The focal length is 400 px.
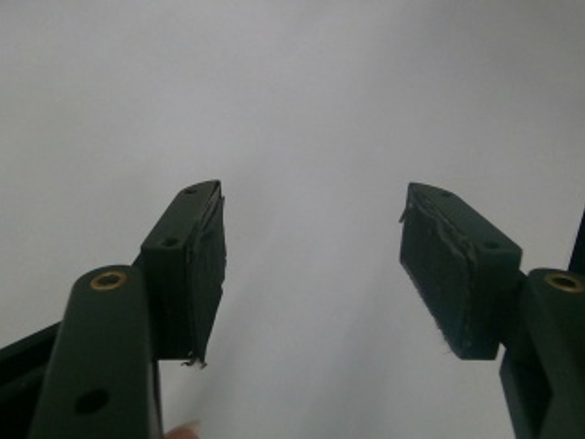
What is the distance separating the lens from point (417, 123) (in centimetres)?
21.3

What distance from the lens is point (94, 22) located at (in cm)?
18.6

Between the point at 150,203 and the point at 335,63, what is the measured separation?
0.122 meters

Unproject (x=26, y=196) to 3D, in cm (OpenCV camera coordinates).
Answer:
(-10.6, -0.9, 15.6)

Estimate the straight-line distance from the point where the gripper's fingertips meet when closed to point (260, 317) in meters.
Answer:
0.075

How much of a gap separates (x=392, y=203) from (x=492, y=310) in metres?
0.124

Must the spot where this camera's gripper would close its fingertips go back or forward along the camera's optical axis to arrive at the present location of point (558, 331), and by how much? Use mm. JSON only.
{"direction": "back", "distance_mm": 49}

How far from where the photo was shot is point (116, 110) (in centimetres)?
17.6

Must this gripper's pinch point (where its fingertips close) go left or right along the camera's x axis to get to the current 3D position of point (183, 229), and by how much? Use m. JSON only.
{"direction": "left", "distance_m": 0.028}

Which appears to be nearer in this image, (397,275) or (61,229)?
(61,229)

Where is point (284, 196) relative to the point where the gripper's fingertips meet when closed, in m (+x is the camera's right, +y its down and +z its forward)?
(-0.008, -0.006, 0.075)

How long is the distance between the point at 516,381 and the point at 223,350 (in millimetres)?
114

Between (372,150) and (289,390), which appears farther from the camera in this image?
(372,150)

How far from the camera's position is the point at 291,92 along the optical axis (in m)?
0.200

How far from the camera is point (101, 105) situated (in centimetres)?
17.5

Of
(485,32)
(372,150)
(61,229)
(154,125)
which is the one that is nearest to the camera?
(61,229)

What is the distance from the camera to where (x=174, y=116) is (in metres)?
0.181

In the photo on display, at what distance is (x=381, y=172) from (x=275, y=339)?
0.315ft

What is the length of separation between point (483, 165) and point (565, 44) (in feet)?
0.406

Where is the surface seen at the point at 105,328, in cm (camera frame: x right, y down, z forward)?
(-3.1, 1.8, 6.4)

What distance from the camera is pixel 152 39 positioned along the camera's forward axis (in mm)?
190

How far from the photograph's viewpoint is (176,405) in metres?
0.148

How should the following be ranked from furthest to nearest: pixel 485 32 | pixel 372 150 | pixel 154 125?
pixel 485 32
pixel 372 150
pixel 154 125

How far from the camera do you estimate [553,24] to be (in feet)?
0.868

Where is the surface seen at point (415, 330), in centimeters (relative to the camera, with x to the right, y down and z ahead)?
(5.6, 5.0, 18.0)

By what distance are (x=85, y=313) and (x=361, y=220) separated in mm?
140
